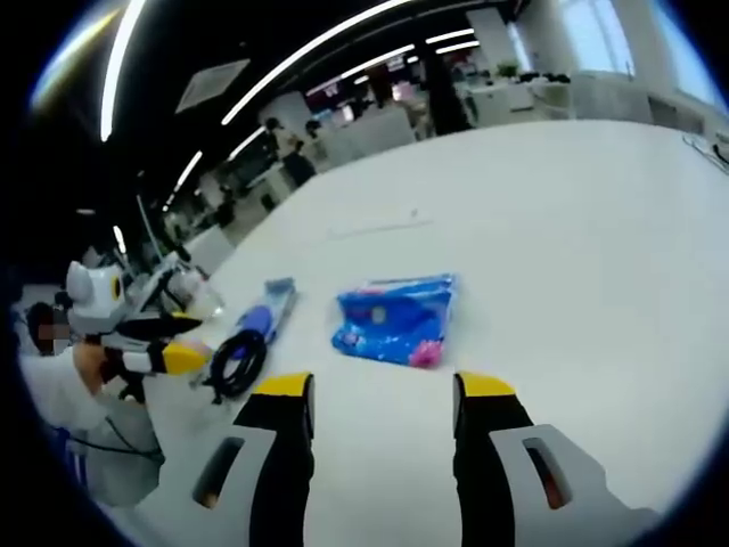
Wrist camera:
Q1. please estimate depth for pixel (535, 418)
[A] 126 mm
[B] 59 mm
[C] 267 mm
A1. [A]

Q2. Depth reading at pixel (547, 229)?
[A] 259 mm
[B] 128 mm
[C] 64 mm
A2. [A]

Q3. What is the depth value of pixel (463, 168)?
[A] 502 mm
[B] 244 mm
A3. [A]

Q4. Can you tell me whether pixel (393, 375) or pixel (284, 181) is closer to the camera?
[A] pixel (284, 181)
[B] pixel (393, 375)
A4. [B]

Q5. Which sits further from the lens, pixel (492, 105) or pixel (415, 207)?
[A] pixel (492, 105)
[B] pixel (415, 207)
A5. [A]

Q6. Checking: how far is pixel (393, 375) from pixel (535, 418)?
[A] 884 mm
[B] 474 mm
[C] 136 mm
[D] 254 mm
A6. [C]

